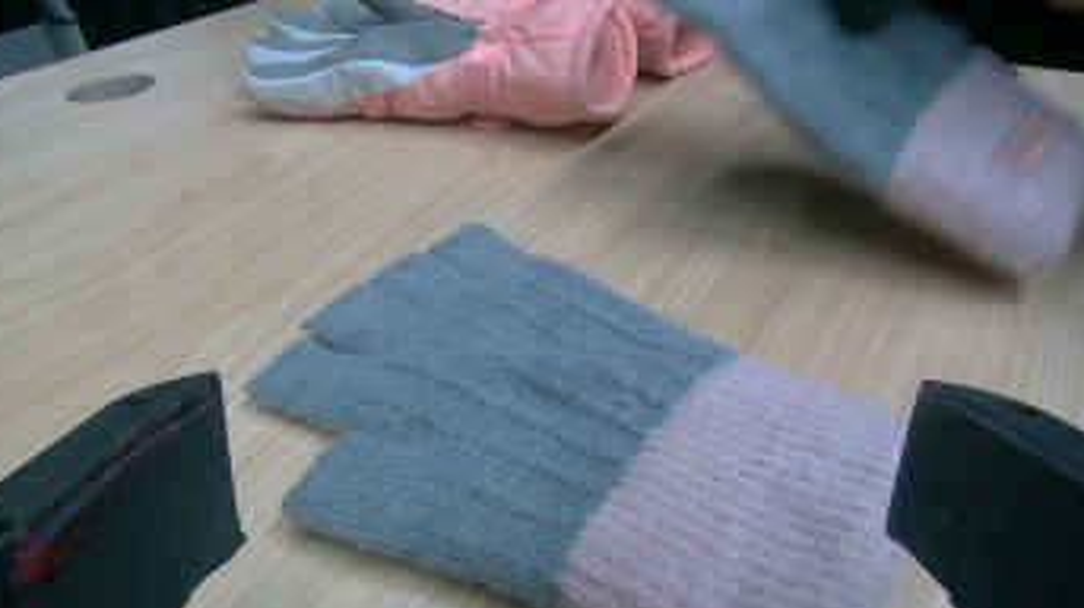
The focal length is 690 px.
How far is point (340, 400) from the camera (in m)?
0.178
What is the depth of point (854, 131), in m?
0.209
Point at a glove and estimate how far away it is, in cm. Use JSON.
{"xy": [578, 460], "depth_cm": 15.2}
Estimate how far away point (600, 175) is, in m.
0.284
